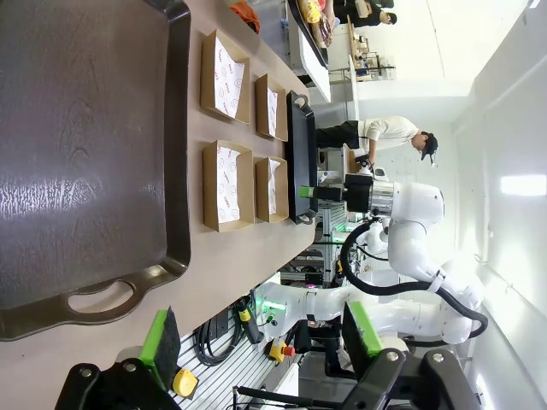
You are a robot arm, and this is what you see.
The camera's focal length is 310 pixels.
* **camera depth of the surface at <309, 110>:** 104.9 centimeters.
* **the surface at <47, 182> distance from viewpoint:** 23.0 centimeters.
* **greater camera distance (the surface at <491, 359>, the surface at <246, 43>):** The surface at <491, 359>.
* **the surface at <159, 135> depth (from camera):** 37.8 centimeters.
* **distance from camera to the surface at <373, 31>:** 359.3 centimeters.
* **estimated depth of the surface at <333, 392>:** 334.4 centimeters.
